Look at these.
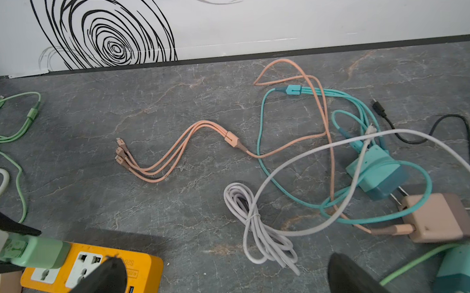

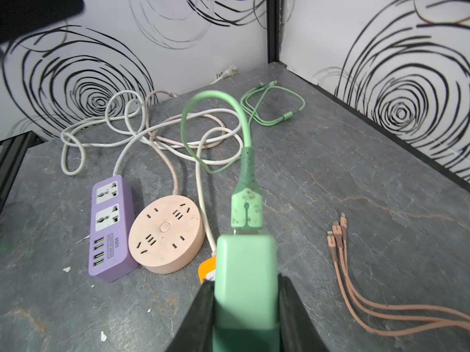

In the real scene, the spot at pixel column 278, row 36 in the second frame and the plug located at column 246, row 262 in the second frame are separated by 0.711 metres, point to point.
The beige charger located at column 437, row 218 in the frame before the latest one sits 0.218 metres from the camera.
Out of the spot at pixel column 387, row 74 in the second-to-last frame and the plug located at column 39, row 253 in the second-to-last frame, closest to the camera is the plug located at column 39, row 253 in the second-to-last frame.
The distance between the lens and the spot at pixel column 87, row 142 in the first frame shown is 0.379 metres.
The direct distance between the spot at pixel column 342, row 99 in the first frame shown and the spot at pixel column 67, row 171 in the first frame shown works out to 0.457 metres.
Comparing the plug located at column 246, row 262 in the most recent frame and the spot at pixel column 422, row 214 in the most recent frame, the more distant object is the spot at pixel column 422, row 214 in the most recent frame.
